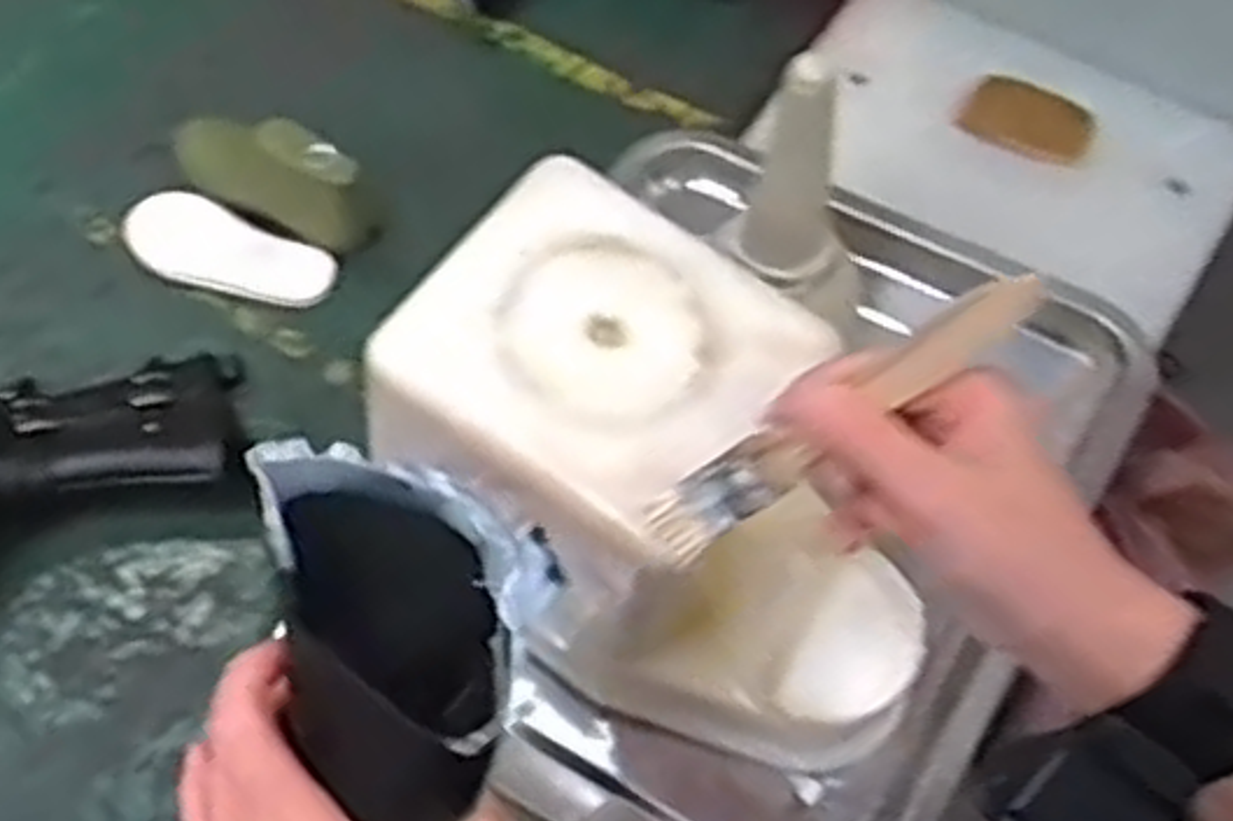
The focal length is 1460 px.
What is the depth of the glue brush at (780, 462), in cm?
46.4
